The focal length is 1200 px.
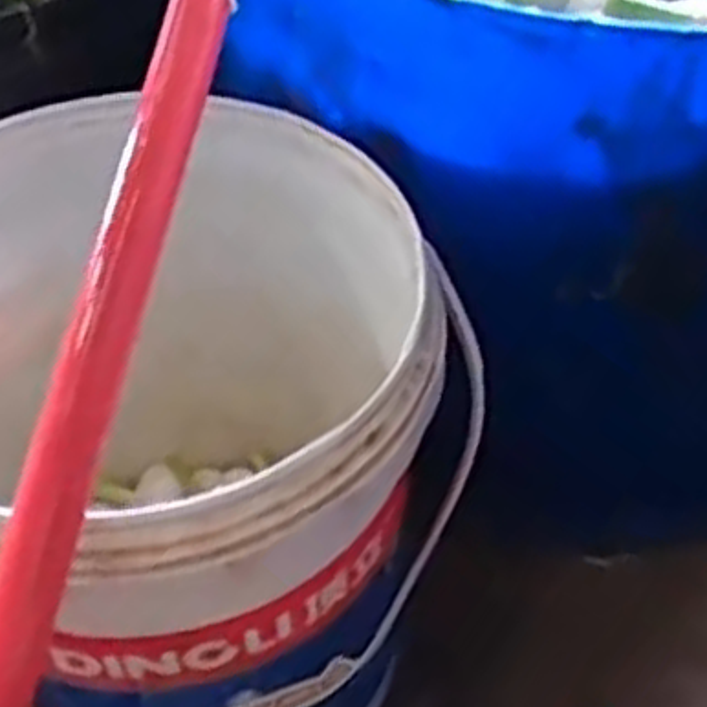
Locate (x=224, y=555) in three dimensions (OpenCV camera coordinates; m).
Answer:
(-0.055, 0.087, 0.519)

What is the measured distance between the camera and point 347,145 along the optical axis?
2.125ft

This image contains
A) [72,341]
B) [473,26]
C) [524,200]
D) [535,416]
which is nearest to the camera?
[72,341]

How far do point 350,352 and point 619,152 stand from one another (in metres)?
0.239

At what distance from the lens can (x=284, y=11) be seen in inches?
25.39

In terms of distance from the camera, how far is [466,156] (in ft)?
2.125

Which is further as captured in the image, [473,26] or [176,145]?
[473,26]

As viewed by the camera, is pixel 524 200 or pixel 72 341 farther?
pixel 524 200

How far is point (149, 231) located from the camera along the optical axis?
0.506 metres

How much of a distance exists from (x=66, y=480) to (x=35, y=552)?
1.24 inches

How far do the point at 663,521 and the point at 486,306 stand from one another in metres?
0.257

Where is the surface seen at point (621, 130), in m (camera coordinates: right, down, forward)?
(0.137, -0.113, 0.601)

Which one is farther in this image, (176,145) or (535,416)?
(535,416)

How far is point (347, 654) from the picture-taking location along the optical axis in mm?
651

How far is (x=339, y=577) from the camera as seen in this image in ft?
2.056

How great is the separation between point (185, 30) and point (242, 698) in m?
0.343

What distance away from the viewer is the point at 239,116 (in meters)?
0.678

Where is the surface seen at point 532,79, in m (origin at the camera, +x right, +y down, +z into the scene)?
(0.089, -0.136, 0.592)

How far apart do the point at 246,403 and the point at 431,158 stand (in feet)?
0.886

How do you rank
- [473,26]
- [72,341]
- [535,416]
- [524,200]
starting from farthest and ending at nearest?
[535,416] → [524,200] → [473,26] → [72,341]

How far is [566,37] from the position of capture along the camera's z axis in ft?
1.850

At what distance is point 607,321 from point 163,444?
350 mm

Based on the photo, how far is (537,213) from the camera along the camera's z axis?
2.174 ft
